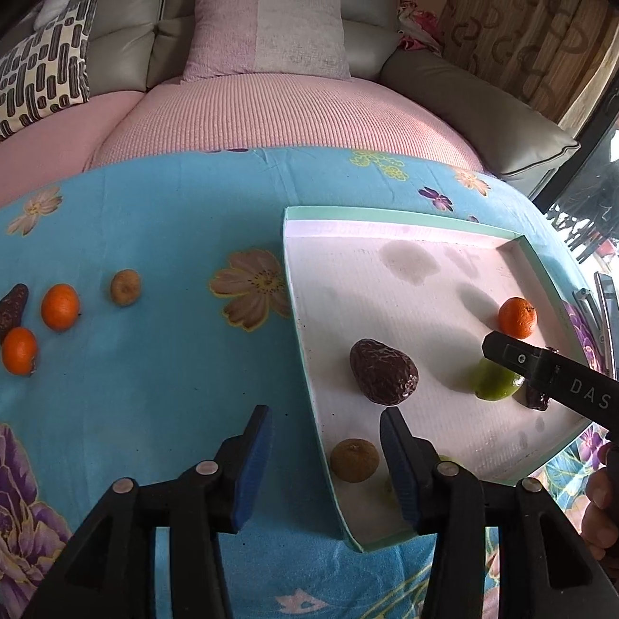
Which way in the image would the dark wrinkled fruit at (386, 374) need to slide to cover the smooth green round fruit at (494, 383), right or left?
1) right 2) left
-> 1
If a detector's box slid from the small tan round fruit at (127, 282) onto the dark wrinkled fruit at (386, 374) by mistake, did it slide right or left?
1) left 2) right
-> 2
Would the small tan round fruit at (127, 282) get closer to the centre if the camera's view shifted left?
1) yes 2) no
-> 1
